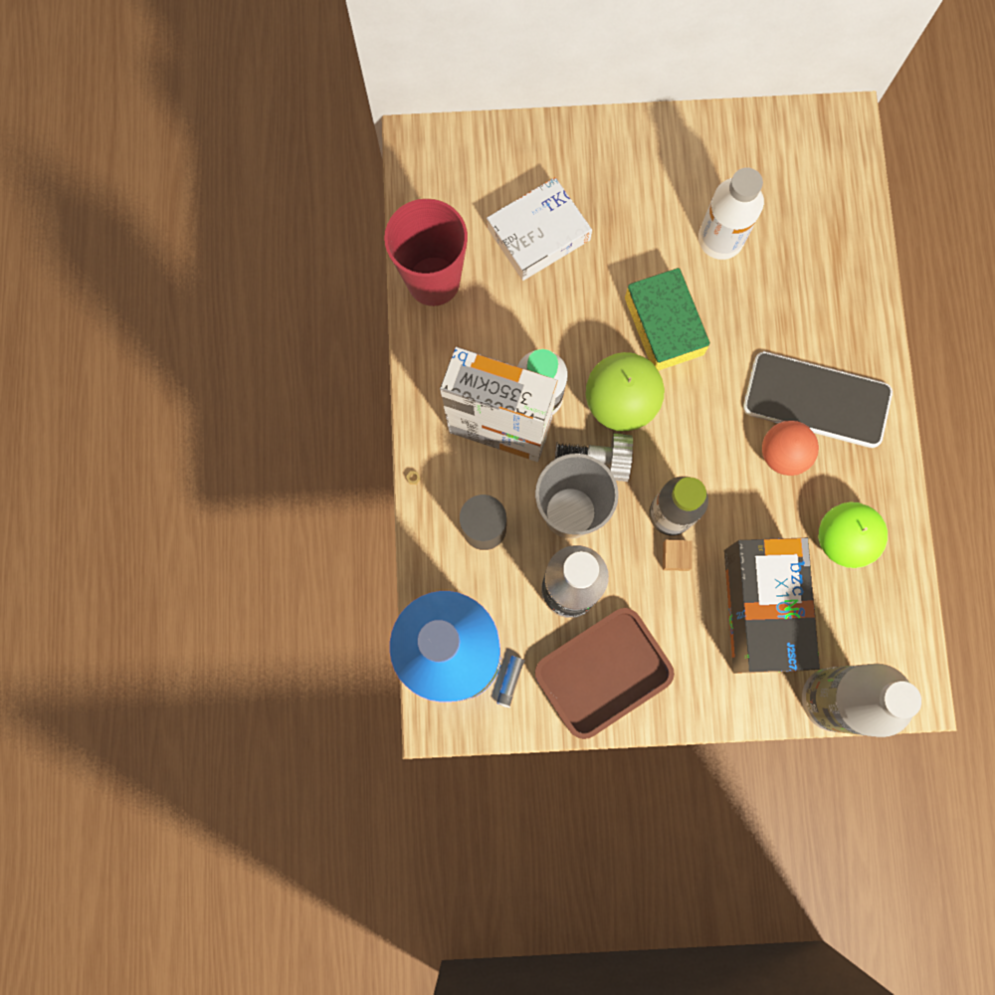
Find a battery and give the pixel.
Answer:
(510, 682)

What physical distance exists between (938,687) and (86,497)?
130.5cm

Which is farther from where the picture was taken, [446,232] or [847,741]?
[847,741]

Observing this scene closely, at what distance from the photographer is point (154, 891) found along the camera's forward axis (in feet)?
5.333

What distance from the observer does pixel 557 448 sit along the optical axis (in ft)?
3.572

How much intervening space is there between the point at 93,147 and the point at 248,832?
1178 mm

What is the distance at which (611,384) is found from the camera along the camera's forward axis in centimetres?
106.1

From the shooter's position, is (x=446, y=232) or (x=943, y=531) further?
(x=943, y=531)

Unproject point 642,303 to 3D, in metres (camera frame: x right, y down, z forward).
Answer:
(0.150, -0.201, 1.113)

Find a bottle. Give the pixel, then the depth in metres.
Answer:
[574, 581], 0.917 metres

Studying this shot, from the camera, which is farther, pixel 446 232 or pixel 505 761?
pixel 505 761

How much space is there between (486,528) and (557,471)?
0.089 metres

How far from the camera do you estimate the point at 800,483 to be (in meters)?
1.114

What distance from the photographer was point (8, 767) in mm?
1660

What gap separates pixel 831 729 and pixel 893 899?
2.448 ft

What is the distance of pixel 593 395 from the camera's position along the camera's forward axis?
3.528 ft

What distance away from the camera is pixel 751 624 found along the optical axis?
1.016 metres

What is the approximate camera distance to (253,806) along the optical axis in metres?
1.647

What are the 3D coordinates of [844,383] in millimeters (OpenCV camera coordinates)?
(363, -119, 1125)
